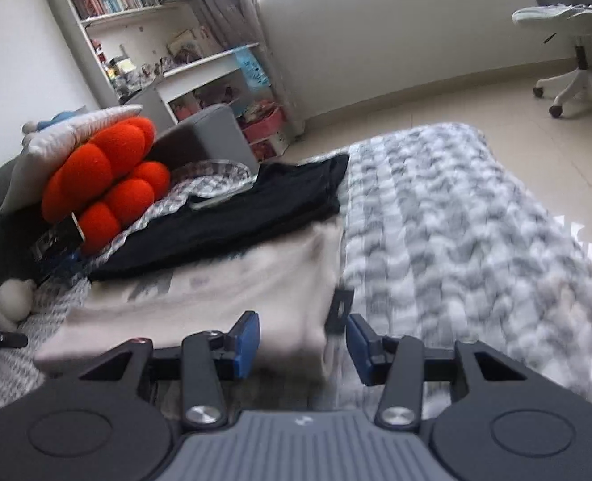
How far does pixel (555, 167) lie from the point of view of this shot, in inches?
approximately 32.3 in
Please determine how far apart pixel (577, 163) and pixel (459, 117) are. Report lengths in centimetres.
approximately 74.3 cm
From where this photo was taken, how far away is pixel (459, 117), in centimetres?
approximately 141.7 cm
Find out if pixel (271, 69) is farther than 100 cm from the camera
yes
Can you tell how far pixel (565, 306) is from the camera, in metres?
approximately 0.138 m
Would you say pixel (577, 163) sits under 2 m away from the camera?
yes
